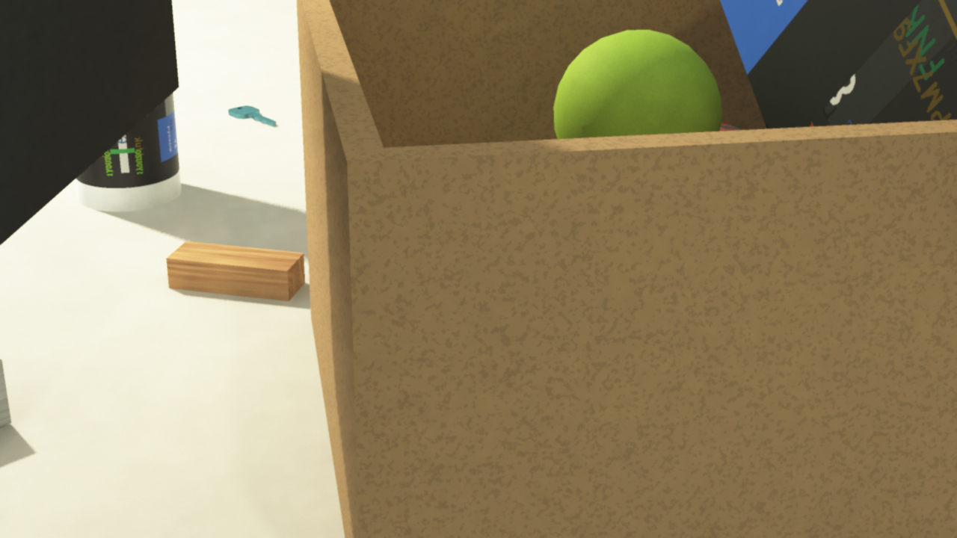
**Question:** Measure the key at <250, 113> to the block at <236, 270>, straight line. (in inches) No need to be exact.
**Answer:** 12 inches

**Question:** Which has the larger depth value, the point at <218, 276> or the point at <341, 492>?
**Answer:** the point at <218, 276>

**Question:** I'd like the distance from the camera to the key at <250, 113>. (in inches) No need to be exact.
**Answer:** 39 inches

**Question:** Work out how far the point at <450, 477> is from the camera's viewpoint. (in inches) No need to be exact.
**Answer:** 16 inches

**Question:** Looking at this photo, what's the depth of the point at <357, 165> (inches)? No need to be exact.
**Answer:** 14 inches

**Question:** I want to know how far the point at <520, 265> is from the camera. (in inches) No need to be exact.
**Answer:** 15 inches

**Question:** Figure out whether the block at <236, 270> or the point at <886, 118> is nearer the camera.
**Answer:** the point at <886, 118>

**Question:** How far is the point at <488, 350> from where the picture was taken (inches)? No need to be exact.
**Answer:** 16 inches

